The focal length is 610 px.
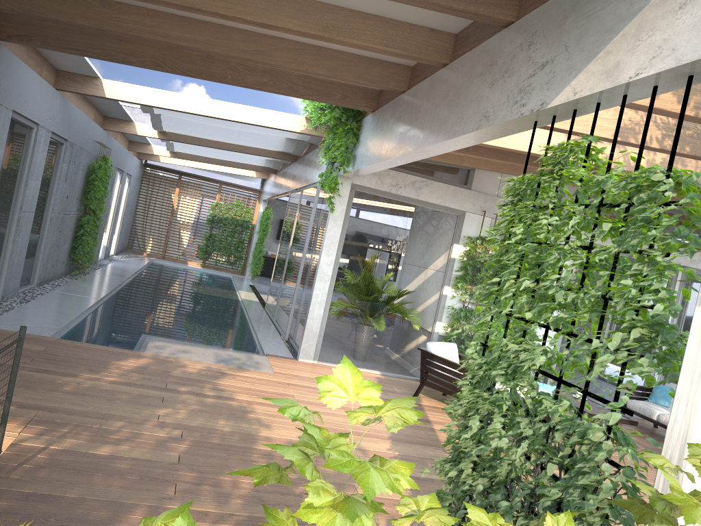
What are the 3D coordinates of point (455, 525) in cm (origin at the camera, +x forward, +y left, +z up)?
(348, -60, -150)

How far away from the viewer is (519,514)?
2.91 m

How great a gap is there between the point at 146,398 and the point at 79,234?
7.32 metres

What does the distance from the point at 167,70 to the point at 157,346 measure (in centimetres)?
335

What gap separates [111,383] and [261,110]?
532 cm

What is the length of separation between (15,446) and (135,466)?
2.52ft

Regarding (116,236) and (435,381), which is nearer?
(435,381)

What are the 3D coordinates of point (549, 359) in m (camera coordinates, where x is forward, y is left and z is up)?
(3.09, -1.01, -0.49)

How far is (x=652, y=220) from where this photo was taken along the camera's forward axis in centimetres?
243

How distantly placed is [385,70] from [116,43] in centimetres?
298

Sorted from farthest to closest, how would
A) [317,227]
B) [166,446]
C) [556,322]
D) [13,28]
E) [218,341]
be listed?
1. [317,227]
2. [218,341]
3. [13,28]
4. [166,446]
5. [556,322]

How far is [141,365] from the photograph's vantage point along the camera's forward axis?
659 centimetres

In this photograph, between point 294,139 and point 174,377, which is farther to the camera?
point 294,139

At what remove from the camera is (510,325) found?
3.36 metres

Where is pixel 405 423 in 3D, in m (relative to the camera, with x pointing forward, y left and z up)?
(1.22, -0.11, -0.32)

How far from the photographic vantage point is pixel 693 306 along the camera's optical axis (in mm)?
10256

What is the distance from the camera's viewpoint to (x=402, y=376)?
9107 millimetres

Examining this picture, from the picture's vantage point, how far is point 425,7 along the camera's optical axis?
3.99 metres

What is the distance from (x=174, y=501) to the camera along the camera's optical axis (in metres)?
3.68

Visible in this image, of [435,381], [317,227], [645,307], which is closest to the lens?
[645,307]

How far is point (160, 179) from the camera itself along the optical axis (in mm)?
21484

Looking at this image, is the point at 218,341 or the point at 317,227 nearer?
the point at 218,341

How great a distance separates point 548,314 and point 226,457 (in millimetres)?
2737
